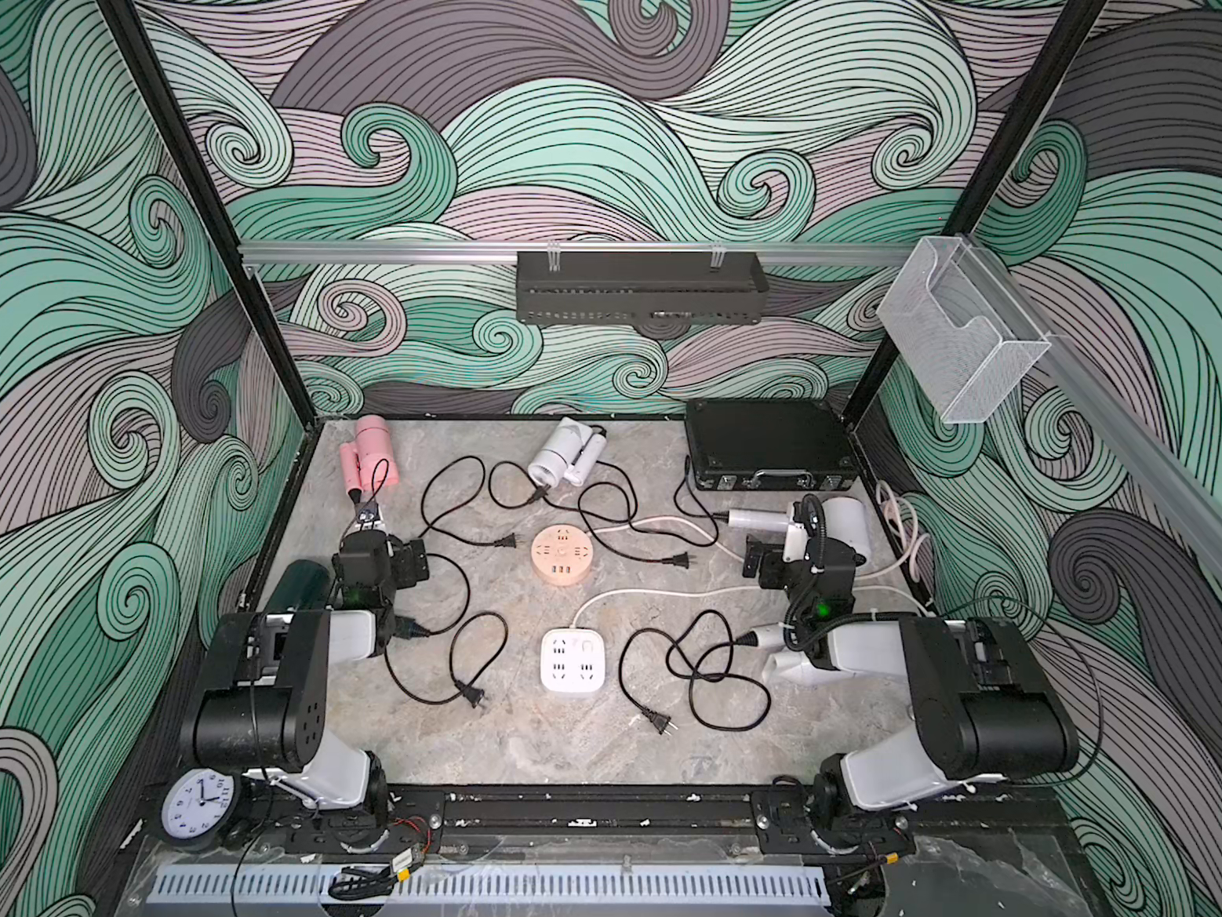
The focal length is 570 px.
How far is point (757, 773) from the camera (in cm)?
79.1
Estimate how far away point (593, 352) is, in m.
1.153
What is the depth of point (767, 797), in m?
0.765
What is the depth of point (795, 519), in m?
0.841
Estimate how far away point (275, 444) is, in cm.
114.9
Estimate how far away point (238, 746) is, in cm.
44.4
